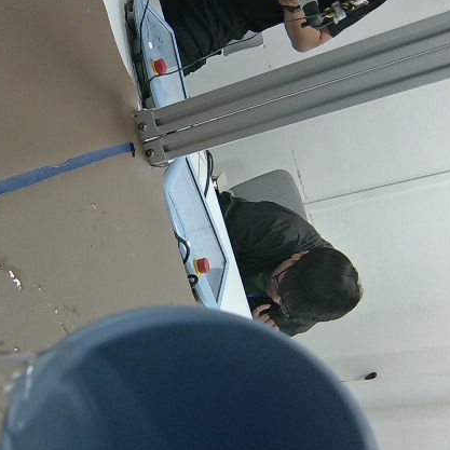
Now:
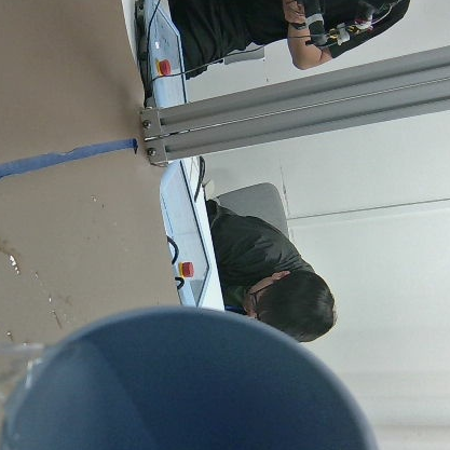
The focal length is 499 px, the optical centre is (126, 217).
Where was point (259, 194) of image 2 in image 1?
[273, 182]
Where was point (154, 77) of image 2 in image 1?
[151, 77]
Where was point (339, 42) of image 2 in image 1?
[335, 21]
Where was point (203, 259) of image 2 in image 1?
[219, 253]
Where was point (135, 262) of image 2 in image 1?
[143, 265]
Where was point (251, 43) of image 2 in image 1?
[248, 31]
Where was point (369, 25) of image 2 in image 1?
[364, 0]
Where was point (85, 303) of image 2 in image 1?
[94, 311]
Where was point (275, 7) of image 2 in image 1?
out of view
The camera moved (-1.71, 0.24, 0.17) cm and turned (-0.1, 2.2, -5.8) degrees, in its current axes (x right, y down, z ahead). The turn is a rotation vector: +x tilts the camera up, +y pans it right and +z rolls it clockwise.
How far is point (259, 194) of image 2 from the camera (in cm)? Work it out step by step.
Same point in image 1: (273, 182)
Lens distortion: small
Without the rotation = (273, 182) rotated by (0.1, -2.2, 5.8) degrees = (255, 195)
Parallax in x = 255 - 259 = -4 px, too small to triangulate
Depth by eye ≈ 202.7 cm
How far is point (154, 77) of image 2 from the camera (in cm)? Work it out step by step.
Same point in image 1: (151, 77)
Lens distortion: small
Without the rotation = (151, 77) rotated by (0.1, -2.2, 5.8) degrees = (146, 79)
Parallax in x = 146 - 154 = -8 px, too small to triangulate
Depth by eye ≈ 93.7 cm
